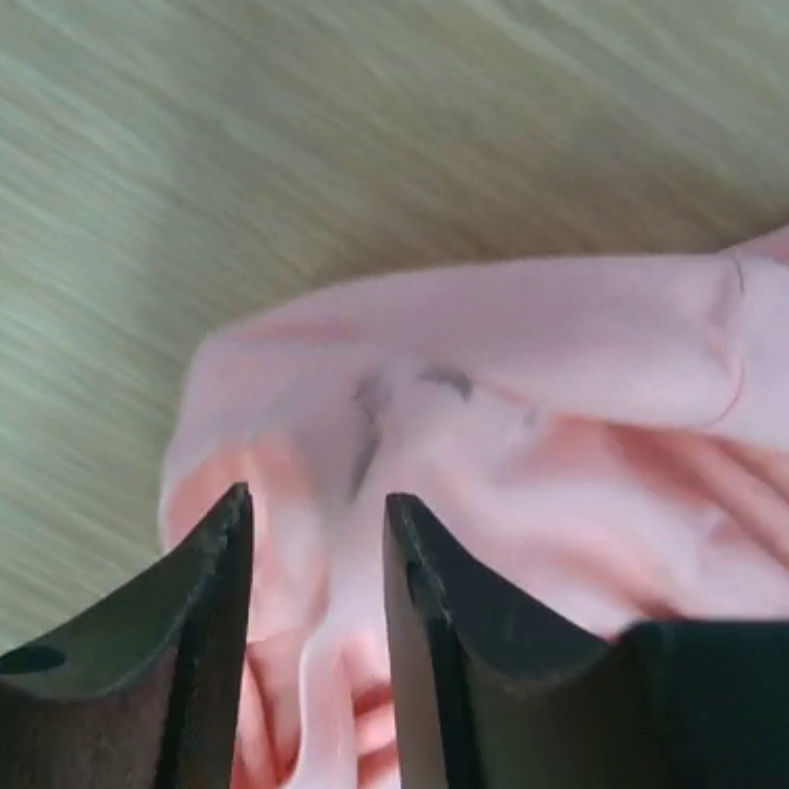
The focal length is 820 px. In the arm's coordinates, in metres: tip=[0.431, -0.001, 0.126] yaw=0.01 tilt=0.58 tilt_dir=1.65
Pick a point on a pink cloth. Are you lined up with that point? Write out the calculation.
Pink cloth: at (754, 428)
Spot straight below the gripper: (339, 385)
Offset right in the picture: about 0.115 m
Offset up in the picture: about -0.009 m
Picture right, in the arm's axes = (cos(yaw), sin(yaw)) = (cos(0.01), sin(0.01)) = (1.000, 0.010)
Picture up, in the arm's axes = (-sin(yaw), cos(yaw)) = (-0.010, 1.000)
Move = offset right * picture right + offset up * picture up = 0.115 * (1.000, 0.010) + (-0.009) * (-0.010, 1.000) = (0.115, -0.008) m
Goal = tip + move = (0.431, -0.001) + (0.115, -0.008) = (0.546, -0.009) m
Distance to move = sqrt(0.115^2 + (-0.008)^2) = 0.115 m
Lined up (within 0.02 m)? 0.115 >= 0.02, so no
